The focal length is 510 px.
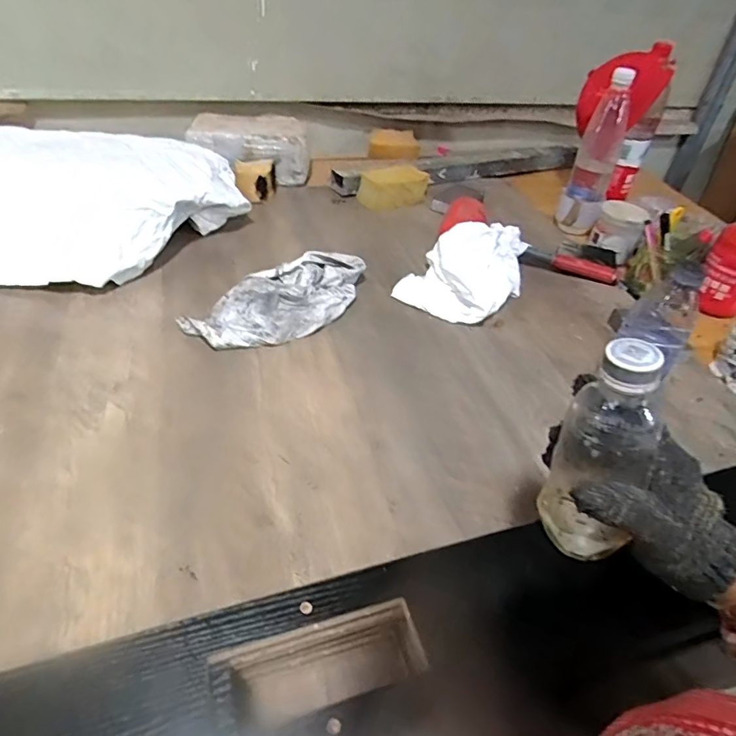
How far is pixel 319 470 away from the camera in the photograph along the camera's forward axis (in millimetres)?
545

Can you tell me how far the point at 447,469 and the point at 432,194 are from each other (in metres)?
0.690

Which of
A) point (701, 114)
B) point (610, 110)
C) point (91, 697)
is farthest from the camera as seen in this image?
point (701, 114)

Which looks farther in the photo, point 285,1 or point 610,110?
point 285,1

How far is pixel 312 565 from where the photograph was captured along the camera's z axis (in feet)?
1.534

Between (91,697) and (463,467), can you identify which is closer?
(91,697)

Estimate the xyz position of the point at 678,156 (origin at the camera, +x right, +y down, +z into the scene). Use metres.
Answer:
(0.934, -0.637, 1.551)

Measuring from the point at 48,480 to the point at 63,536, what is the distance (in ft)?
0.222

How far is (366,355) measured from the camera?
685 millimetres

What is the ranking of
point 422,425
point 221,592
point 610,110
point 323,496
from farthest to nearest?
point 610,110, point 422,425, point 323,496, point 221,592

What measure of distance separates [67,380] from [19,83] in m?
0.781

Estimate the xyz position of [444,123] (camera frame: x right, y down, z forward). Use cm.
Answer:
(19.1, -61.2, 129.2)

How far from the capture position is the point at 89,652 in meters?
0.304

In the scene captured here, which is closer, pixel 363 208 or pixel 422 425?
pixel 422 425

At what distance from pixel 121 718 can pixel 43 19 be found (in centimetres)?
121.5

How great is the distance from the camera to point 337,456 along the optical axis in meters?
0.563

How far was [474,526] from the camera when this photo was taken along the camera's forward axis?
520 mm

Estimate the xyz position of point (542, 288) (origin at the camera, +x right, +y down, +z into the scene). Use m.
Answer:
(0.296, -0.135, 0.873)

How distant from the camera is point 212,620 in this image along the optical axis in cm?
32.5

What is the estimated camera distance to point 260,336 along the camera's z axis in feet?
2.232

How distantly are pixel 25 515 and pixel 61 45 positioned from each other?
971mm

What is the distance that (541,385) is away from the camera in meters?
0.695

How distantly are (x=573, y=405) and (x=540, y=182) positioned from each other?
3.641ft
